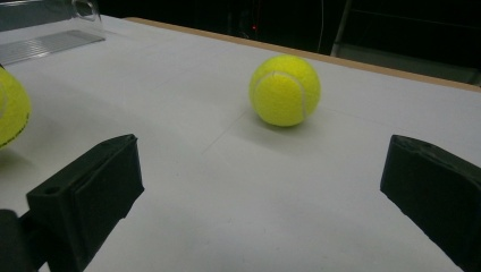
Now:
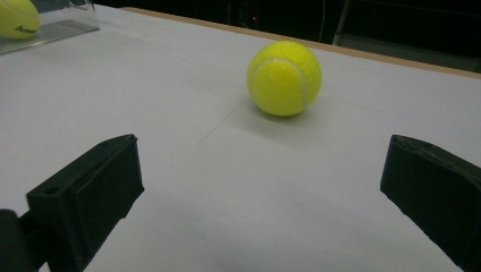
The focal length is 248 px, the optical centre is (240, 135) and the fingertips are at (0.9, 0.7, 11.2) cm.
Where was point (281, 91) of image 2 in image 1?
[282, 103]
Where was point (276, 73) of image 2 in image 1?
[277, 86]
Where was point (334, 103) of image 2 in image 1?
[333, 114]
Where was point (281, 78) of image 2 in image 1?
[283, 91]
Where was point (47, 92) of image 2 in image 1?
[55, 101]
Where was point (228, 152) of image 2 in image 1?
[231, 161]
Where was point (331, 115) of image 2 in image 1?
[330, 125]
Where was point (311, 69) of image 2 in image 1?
[310, 82]
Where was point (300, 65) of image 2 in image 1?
[300, 78]
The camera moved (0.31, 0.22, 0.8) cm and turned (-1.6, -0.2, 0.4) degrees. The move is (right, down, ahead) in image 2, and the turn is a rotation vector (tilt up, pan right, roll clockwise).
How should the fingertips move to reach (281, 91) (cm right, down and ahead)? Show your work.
Match in image 1: (282, 103)
Lens distortion: small
Corrected for the turn = (282, 103) rotated by (1.6, 0.2, -0.4) degrees = (283, 96)
Parallax in y = 96 - 91 = 5 px, too small to triangulate
Estimated depth ~ 20.1 cm
Right of the camera = (x - centre x) * depth / focal length = (281 - 240) * 20.1 / 248 = 3.3 cm
Down from the camera = (y - centre y) * depth / focal length = (91 - 135) * 20.1 / 248 = -3.6 cm
Offset = (right, down, depth) - fingertips = (3.3, -3.6, 20.1) - (0.9, 0.7, 11.2) = (2.4, -4.3, 8.9) cm
If I closed now, would that point be between the fingertips? no
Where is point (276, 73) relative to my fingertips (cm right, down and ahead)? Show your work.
Match in image 1: (277, 86)
Lens distortion: small
Corrected for the turn = (277, 86) rotated by (1.6, 0.2, -0.4) degrees = (278, 78)
Parallax in y = 78 - 73 = 5 px, too small to triangulate
Estimated depth ~ 19.6 cm
Right of the camera = (x - centre x) * depth / focal length = (276 - 240) * 19.6 / 248 = 2.8 cm
Down from the camera = (y - centre y) * depth / focal length = (73 - 135) * 19.6 / 248 = -4.9 cm
Offset = (right, down, depth) - fingertips = (2.8, -4.9, 19.6) - (0.9, 0.7, 11.2) = (1.9, -5.6, 8.4) cm
If I closed now, would that point be between the fingertips? no
